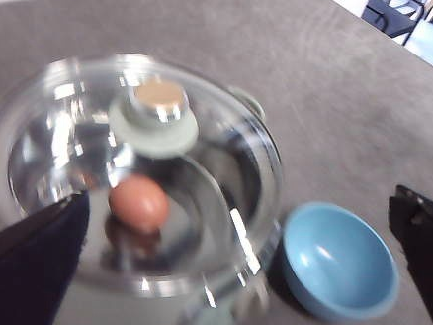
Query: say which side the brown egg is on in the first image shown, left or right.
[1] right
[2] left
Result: [2] left
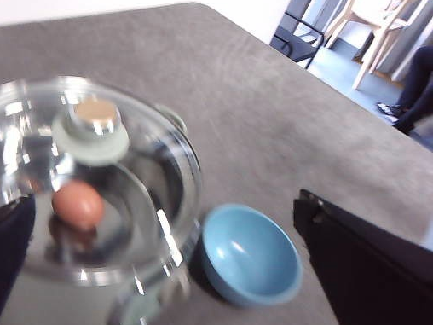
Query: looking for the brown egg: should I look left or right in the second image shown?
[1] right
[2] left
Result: [2] left
